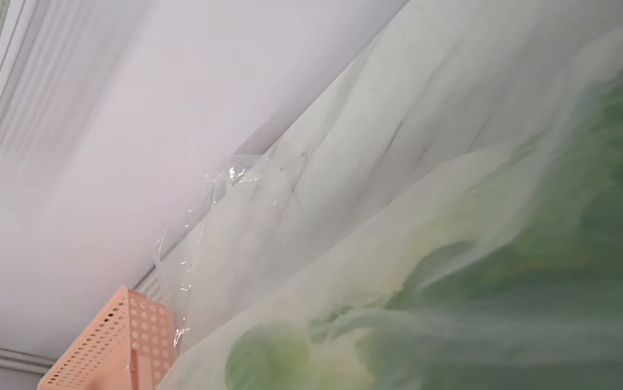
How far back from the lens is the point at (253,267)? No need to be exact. Approx. 51 cm.
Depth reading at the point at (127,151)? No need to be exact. Approx. 54 cm.
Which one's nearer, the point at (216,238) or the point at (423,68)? The point at (423,68).
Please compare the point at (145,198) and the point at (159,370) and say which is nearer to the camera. The point at (159,370).
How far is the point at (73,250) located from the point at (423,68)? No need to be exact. Approx. 52 cm.
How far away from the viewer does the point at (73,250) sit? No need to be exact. Approx. 63 cm.
